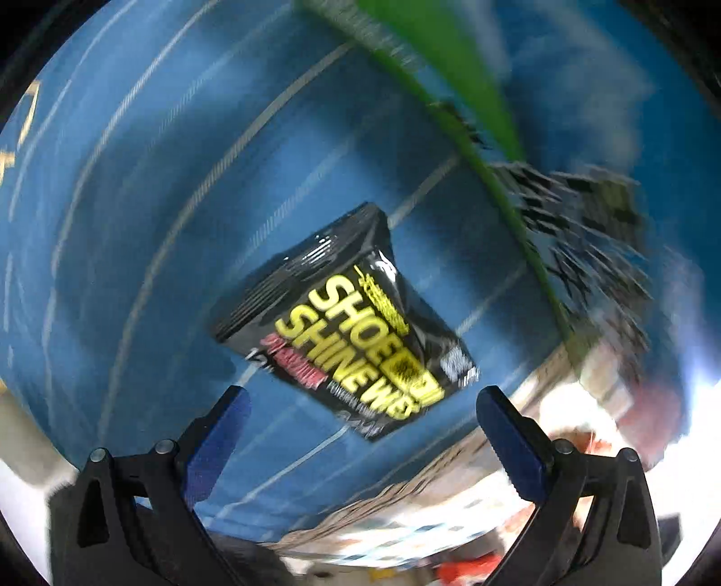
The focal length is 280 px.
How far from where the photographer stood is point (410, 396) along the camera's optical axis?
13.8 centimetres

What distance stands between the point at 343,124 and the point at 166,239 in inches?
3.26

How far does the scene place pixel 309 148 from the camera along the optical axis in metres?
0.087

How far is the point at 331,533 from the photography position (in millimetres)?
217

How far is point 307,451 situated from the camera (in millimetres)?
151

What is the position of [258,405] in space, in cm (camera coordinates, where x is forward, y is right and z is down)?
(13.0, -5.4, 5.1)

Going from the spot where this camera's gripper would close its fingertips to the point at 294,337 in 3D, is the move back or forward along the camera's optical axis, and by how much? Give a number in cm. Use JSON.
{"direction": "back", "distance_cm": 1.9}

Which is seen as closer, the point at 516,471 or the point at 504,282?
the point at 516,471

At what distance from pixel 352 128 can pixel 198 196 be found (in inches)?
2.49

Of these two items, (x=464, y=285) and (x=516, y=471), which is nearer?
(x=516, y=471)

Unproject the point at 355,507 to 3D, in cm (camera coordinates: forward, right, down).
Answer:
(19.2, -0.7, 17.1)

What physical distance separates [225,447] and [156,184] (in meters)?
0.106

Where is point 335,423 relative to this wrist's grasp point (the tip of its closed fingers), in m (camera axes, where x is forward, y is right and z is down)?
(0.012, -0.015, 0.029)

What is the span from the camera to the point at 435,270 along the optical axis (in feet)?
0.374

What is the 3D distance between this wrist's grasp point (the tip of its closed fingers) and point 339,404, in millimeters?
18

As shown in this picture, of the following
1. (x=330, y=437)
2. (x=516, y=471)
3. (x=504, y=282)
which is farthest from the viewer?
(x=330, y=437)

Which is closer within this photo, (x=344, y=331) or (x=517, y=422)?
(x=517, y=422)

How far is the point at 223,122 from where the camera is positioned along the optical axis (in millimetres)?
76

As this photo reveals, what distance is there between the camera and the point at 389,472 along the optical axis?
17.3cm

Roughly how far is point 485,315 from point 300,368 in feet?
0.301

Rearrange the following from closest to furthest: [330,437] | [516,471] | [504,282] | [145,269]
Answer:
[516,471], [145,269], [504,282], [330,437]

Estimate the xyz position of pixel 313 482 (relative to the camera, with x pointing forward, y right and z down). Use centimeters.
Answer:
(16.8, -3.6, 12.5)

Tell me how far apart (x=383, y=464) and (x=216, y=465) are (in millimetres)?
124

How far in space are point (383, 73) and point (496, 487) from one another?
348mm

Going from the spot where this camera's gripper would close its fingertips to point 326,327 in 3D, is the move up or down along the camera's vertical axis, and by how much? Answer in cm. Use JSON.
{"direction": "up", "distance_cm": 2.7}

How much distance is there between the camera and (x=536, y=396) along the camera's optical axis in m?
0.166

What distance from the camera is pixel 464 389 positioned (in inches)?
5.75
